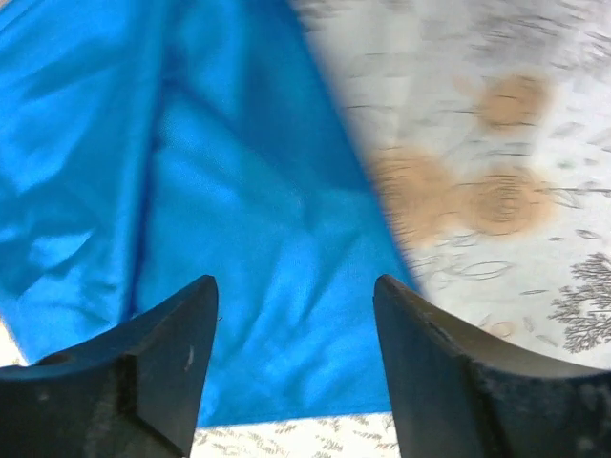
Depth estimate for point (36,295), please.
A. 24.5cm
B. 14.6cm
A.
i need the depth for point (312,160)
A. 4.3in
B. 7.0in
B.
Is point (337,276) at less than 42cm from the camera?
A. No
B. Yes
B.
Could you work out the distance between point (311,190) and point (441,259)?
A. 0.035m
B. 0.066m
B.
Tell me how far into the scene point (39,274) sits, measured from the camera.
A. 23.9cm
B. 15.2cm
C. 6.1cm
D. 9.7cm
A.
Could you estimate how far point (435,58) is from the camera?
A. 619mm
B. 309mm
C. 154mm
C.
